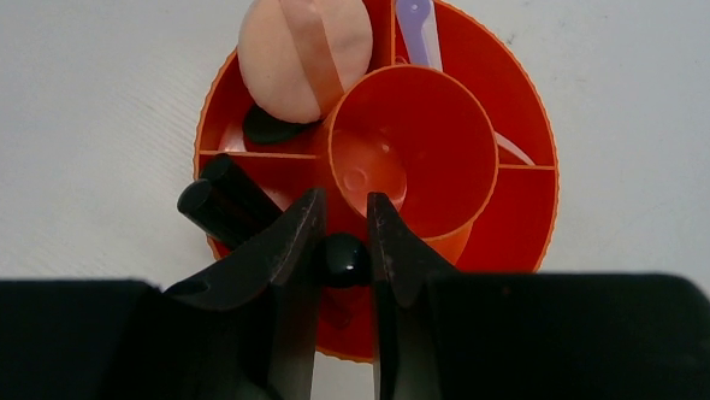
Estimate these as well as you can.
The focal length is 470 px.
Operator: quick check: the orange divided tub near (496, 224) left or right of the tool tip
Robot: right
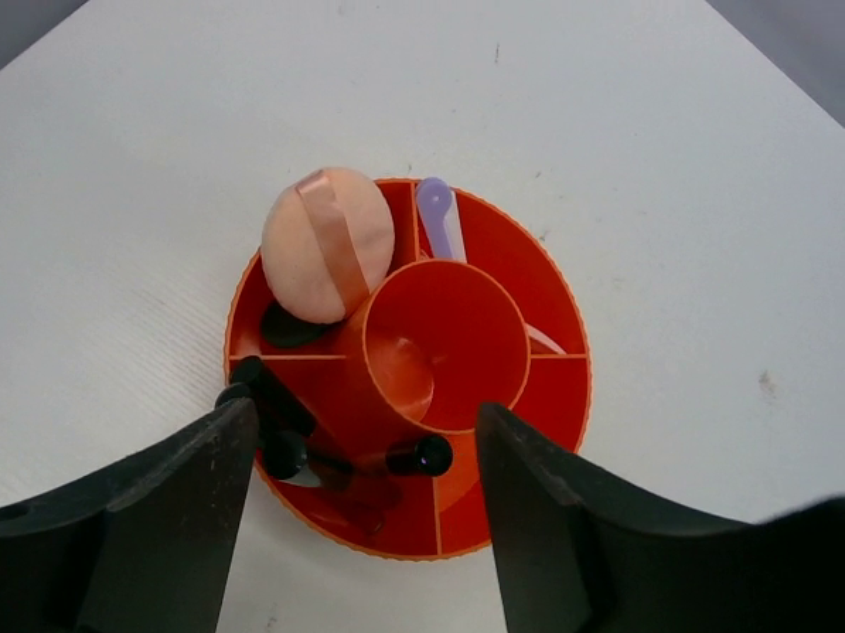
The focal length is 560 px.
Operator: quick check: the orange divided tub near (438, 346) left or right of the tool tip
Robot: right
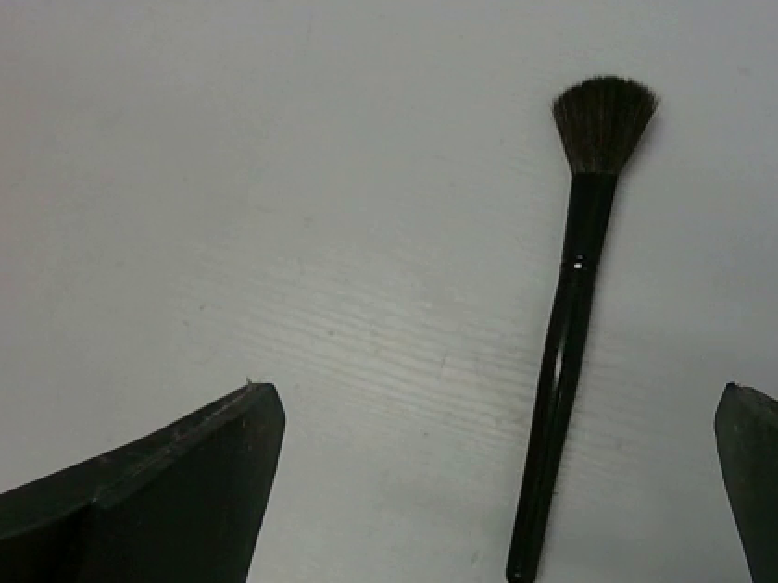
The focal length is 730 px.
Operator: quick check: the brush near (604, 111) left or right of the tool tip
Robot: right
